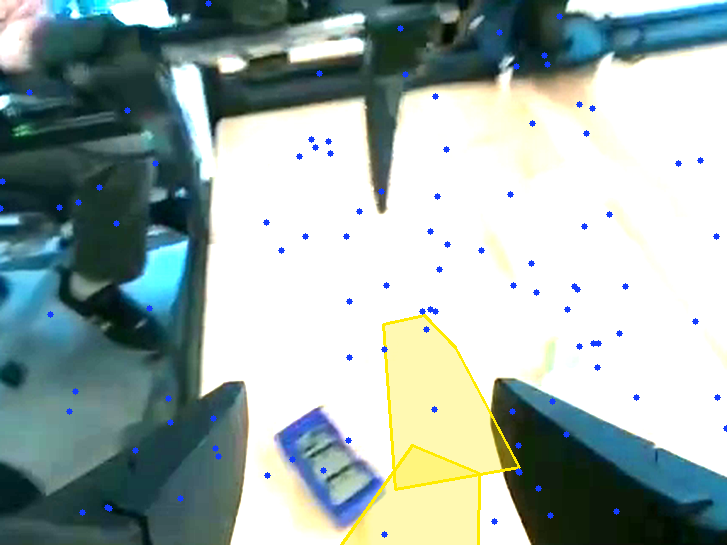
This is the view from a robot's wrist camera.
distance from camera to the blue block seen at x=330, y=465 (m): 0.30
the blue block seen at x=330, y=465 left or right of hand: left
